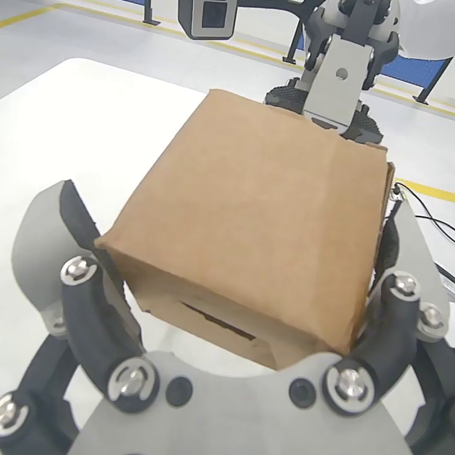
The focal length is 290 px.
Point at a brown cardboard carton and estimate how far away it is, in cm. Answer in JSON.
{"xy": [245, 240], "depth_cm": 8.8}
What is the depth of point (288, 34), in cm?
276.2
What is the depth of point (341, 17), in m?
0.149
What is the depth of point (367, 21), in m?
0.140
